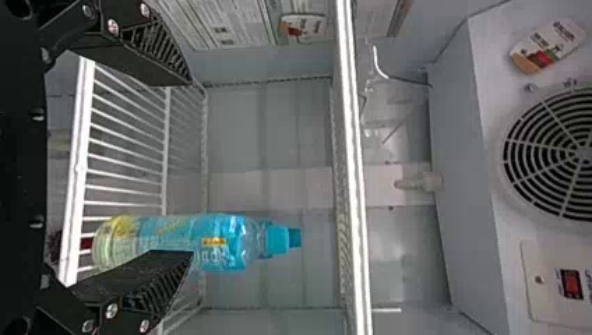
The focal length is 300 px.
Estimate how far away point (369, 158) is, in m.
0.630
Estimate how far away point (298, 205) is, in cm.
62.0
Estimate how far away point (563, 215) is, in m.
0.347
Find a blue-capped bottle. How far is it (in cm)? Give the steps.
Position in the image: (229, 240)
Edges: (196, 215), (196, 270)
Span in pixels = 270 − 215 = 55 px
True span ≈ 5.7 cm
Depth = focal length × true span / span in pixels = 300 × 5.7 / 55 = 31.1 cm
